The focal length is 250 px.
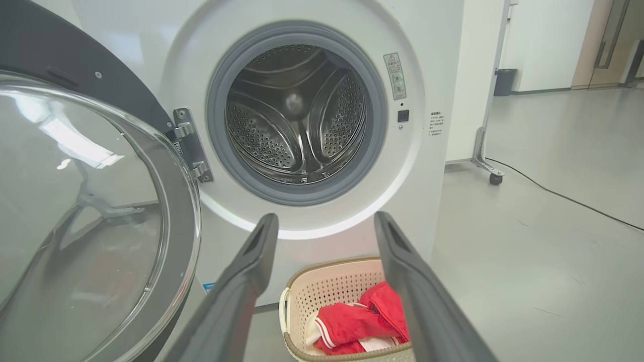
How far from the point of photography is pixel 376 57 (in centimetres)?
39.8

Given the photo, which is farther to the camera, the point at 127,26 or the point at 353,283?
the point at 353,283

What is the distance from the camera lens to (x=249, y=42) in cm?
36.2

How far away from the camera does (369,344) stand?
427mm

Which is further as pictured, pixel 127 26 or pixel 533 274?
pixel 533 274

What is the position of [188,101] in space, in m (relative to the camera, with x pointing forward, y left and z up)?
(0.387, 0.210, 0.117)

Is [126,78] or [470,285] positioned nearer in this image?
[126,78]

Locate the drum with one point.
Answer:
(297,116)

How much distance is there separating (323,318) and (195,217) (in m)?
0.340

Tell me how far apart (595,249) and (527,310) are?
0.370 meters

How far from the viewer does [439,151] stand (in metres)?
0.471

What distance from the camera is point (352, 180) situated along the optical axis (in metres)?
0.485

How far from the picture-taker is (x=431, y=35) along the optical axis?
1.246 feet

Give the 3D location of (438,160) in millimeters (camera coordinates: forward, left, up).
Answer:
(480, -226, 30)

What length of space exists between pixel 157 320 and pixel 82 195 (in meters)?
0.149

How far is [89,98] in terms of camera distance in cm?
20.1

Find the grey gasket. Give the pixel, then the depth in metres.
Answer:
(375, 126), 0.446 metres

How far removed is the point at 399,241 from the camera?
8.3 cm

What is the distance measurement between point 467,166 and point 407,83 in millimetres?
1029
